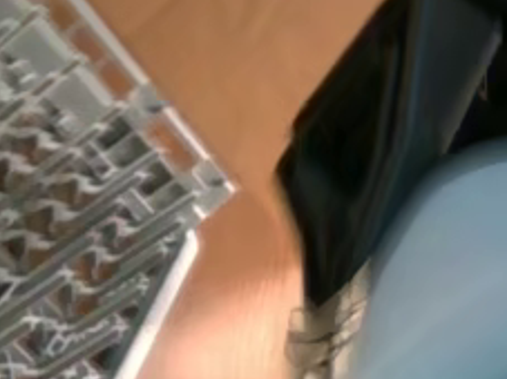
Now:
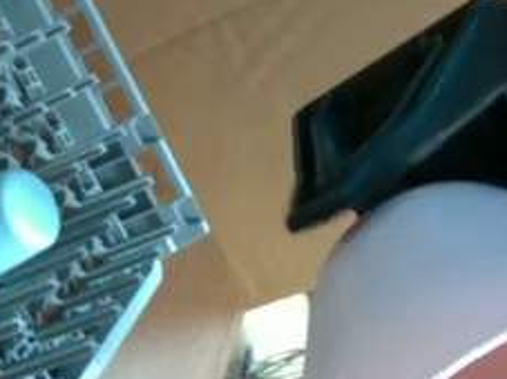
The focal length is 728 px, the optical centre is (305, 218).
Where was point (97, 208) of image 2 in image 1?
[111, 189]
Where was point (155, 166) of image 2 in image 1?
[166, 135]
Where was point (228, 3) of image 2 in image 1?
out of view
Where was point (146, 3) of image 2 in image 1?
out of view
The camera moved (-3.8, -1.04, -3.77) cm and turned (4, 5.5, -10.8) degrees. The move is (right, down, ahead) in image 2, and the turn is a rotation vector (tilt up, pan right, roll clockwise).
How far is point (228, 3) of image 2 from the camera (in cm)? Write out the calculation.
Same point in image 1: out of view, so can't triangulate
Estimated depth ≈ 90.0 cm
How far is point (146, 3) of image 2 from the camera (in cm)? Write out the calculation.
Same point in image 1: out of view, so can't triangulate
Estimated depth ≈ 90.3 cm
